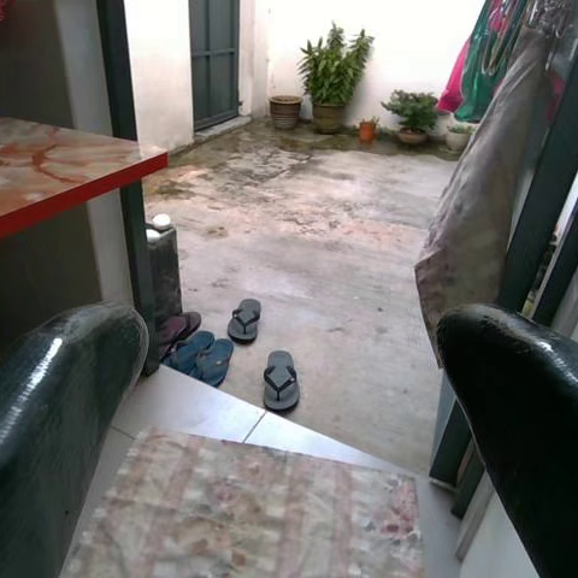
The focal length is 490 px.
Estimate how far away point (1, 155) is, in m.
0.598
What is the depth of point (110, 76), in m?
0.945
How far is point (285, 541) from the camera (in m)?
0.930
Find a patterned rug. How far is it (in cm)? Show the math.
Pixel: (196, 506)
Opposite edges: (102, 503), (416, 503)
Size in pixels = 416 − 102 = 314 px
Physical size ≈ 64.5 cm
Distance from the camera = focal length × physical size ÷ size in pixels = 490 × 64.5 ÷ 314 = 100.7 cm
